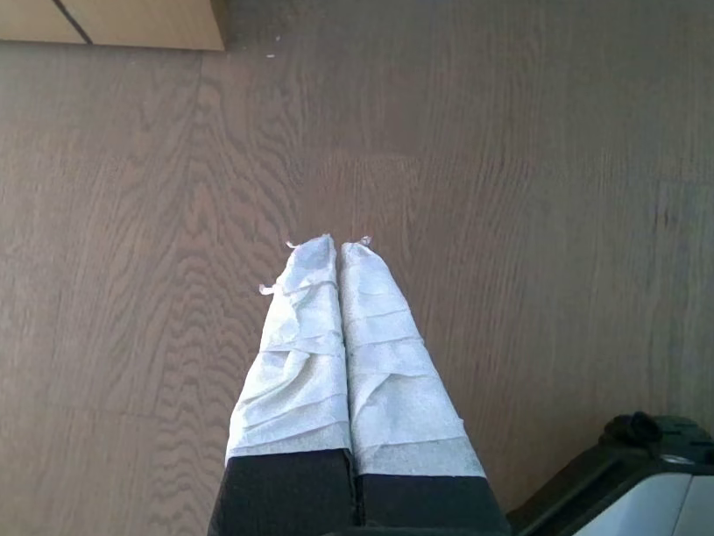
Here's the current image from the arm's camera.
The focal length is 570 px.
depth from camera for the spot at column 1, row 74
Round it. Estimated at 66 cm.
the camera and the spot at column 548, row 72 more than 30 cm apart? Yes.
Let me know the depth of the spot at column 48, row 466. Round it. 62 cm, roughly.
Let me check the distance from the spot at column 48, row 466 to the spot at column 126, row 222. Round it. My estimate is 30 cm.
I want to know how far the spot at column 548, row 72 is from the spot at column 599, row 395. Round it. Estimated: 38 cm.
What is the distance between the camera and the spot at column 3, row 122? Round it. I'd estimate 65 cm.
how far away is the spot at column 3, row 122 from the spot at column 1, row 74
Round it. I get 6 cm.
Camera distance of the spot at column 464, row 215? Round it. Depth: 70 cm.
